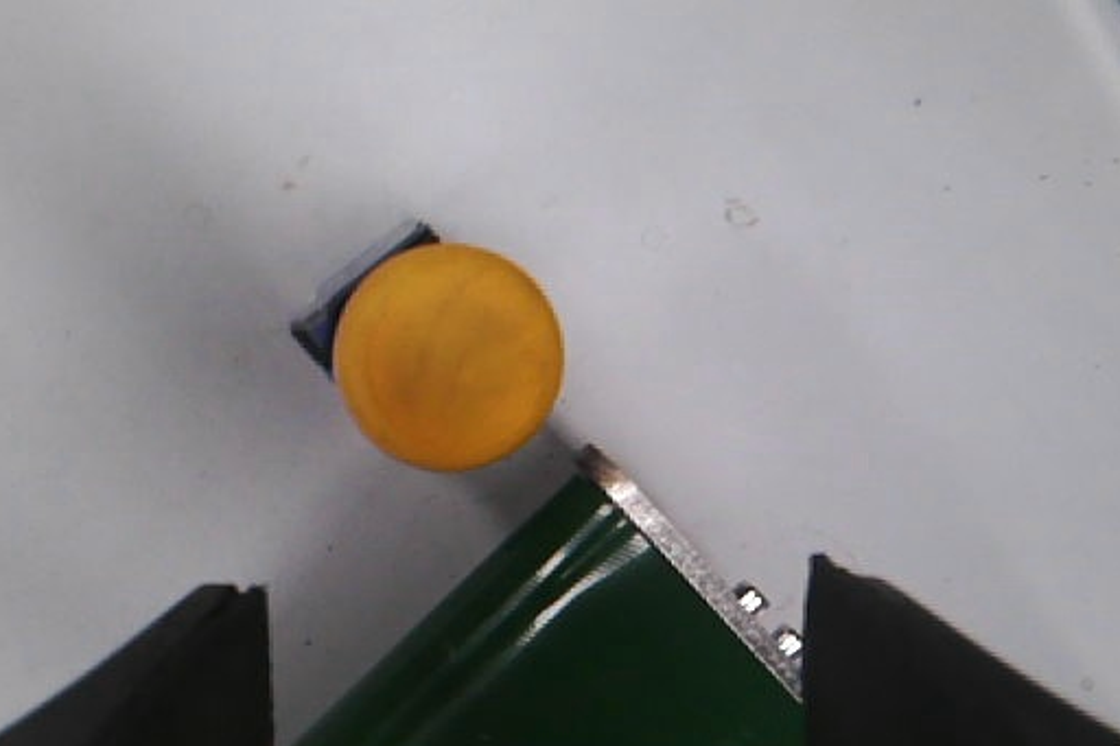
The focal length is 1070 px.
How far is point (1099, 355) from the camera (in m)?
0.301
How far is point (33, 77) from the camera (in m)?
0.218
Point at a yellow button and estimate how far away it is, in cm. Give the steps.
Pixel: (451, 353)
Edges: (335, 356), (563, 356)
Apparent size = 563 − 335 = 228 px
Real size ≈ 3.8 cm
Depth = focal length × real size / apparent size = 1070 × 3.8 / 228 = 17.8 cm
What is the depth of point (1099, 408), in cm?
30.4
